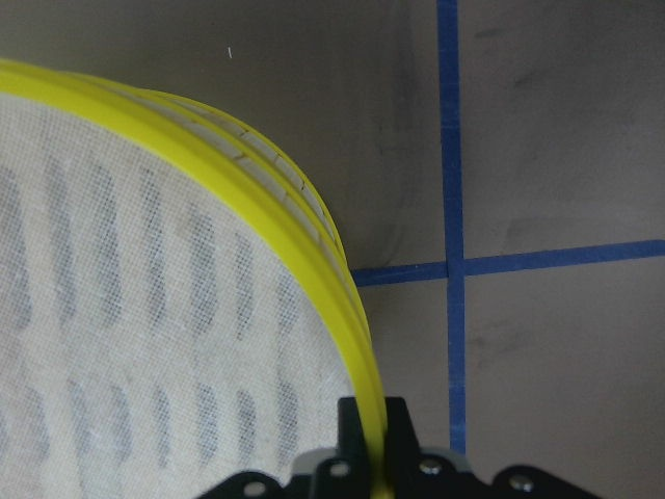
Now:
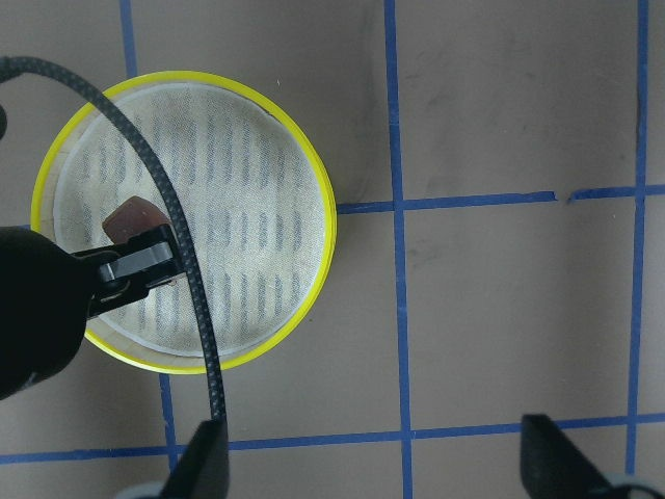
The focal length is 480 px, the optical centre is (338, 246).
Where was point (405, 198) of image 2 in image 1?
[468, 255]
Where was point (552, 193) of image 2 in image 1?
out of view
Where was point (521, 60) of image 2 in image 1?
out of view
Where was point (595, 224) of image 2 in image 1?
out of view
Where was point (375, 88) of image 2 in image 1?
[416, 59]
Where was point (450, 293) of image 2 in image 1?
[537, 401]
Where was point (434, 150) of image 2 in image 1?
[522, 170]
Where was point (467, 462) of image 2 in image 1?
out of view
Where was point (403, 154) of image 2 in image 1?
[466, 180]
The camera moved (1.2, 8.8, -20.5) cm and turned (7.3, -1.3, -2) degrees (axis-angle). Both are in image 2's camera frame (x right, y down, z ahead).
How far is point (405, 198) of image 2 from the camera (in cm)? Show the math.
Match in image 1: (468, 255)
Lens distortion: small
Without the rotation = (468, 255) rotated by (-7.3, 1.3, 2) degrees = (480, 322)
Parallax in y = 322 - 198 = 124 px
Pixels from centre = 322 - 246 = 76 px
Depth = (focal length * move down - pixels from centre * move ahead) / parallax = (480 * 8.8 - 76 * (-20.5)) / 124 = (4224 - (-1558)) / 124 = 5782 / 124 = 46.6 cm
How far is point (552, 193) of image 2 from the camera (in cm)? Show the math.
Match in image 1: out of view, so can't triangulate
Depth: about 46.7 cm
